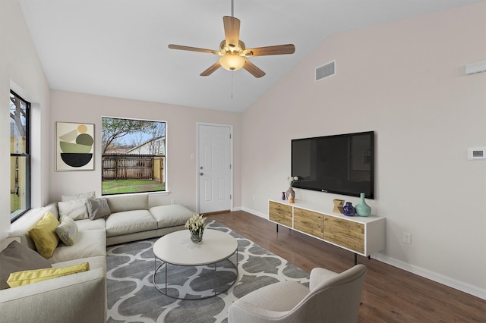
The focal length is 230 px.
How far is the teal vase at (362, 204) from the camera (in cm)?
288.3
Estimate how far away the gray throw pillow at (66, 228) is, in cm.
238.1
